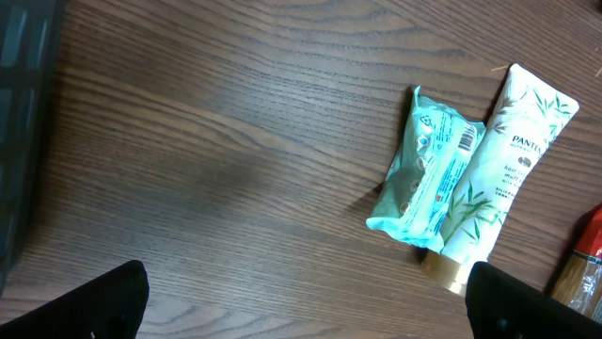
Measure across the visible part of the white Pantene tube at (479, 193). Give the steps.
True size ≈ 21.1 cm
Edges: (430, 275), (547, 83)
Size in pixels = √((547 - 430)² + (275 - 83)²) = 225 px
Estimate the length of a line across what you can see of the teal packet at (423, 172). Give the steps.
True size ≈ 11.9 cm
Edges: (395, 239), (450, 108)
Size in pixels = √((450 - 395)² + (239 - 108)²) = 142 px
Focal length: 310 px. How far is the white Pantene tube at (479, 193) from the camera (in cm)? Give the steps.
Distance = focal length · true size / size in pixels = 310 · 21.1 / 225 = 29.1 cm
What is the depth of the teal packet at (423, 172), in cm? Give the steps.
Distance = focal length · true size / size in pixels = 310 · 11.9 / 142 = 26.0 cm
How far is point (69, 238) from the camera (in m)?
0.23
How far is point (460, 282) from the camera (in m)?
0.27
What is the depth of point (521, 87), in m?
0.28
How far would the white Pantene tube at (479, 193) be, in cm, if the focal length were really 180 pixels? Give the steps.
Distance = focal length · true size / size in pixels = 180 · 21.1 / 225 = 16.9 cm
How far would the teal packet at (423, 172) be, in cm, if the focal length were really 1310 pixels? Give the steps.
Distance = focal length · true size / size in pixels = 1310 · 11.9 / 142 = 109.8 cm
